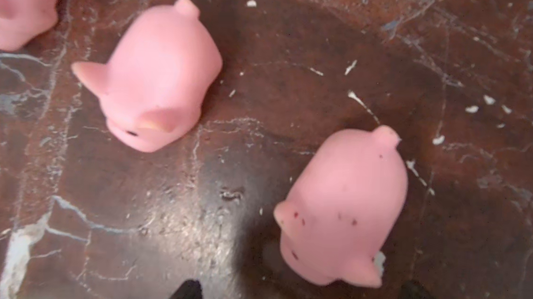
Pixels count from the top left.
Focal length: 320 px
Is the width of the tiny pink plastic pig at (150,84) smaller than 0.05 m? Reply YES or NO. YES
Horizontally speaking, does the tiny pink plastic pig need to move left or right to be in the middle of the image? right
